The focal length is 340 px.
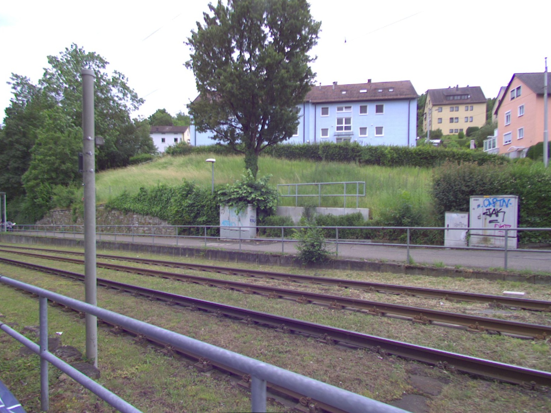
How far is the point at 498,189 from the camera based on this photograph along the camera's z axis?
10030mm

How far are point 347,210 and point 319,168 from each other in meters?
15.2

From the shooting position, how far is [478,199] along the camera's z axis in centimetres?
1005

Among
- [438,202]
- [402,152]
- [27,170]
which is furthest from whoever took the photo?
[27,170]

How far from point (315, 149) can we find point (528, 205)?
26.7 meters

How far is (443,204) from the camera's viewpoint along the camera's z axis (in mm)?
11093

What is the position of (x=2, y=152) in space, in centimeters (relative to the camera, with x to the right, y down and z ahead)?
(-3353, -645, 4060)

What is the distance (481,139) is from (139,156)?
58.8 meters

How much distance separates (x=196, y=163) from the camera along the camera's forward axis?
3468 cm

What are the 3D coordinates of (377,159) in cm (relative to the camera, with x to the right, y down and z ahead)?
(950, -426, 3251)

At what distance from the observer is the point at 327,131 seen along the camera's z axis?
48.5m

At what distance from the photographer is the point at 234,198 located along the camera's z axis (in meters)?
16.1

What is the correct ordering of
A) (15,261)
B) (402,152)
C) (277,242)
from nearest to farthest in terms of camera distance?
(277,242) < (15,261) < (402,152)

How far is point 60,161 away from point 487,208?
126 feet

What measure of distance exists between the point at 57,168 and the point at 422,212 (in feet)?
122

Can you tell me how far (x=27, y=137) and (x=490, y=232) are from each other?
50.1 meters

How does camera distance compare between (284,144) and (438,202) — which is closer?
(438,202)

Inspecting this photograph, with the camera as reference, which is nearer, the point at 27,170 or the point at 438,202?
the point at 438,202

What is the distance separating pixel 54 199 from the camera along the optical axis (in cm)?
3400

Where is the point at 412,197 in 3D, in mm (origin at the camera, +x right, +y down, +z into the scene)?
(4509, -280, 11616)

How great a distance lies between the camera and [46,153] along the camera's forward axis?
125 feet

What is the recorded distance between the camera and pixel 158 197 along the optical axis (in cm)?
2119

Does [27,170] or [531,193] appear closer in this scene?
[531,193]
